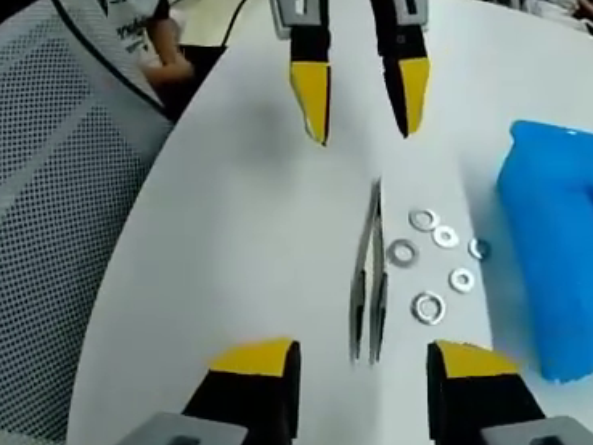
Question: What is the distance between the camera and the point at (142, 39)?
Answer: About 26.0 in

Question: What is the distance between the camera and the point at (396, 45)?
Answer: About 6.7 in

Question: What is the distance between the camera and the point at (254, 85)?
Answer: About 11.9 in

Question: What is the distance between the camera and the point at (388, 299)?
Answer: About 6.9 in

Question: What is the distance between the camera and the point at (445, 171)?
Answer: About 9.0 in

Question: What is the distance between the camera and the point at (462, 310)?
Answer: About 6.6 in

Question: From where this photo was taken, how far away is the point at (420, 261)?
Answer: About 7.4 in

